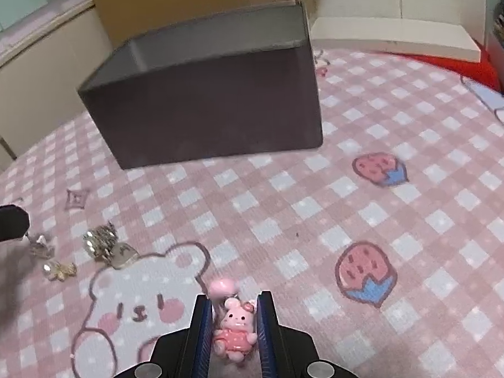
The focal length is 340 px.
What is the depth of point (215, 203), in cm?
19.1
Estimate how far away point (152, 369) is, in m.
0.078
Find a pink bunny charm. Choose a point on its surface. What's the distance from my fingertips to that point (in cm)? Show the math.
Where the fingertips would meet: at (233, 320), depth ≈ 12.9 cm
Pink bunny charm: at (235, 337), depth ≈ 12.5 cm
Ahead = object depth − fingertip depth = 12.5 − 12.9 = -0.4 cm
Right of the fingertips ≈ 0.1 cm
Down from the fingertips ≈ 0.6 cm
Distance = √(ahead² + right² + down²) = √((-0.4)² + 0.1² + 0.6²) = 0.7 cm
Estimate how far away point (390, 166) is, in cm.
17.6
